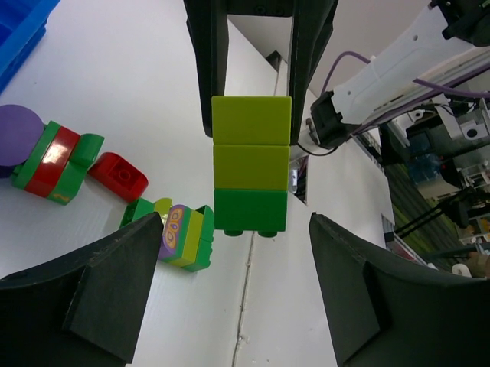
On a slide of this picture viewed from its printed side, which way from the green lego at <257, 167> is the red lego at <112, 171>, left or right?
left
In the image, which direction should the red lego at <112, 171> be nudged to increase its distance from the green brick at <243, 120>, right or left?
left
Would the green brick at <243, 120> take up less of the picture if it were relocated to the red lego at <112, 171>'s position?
yes
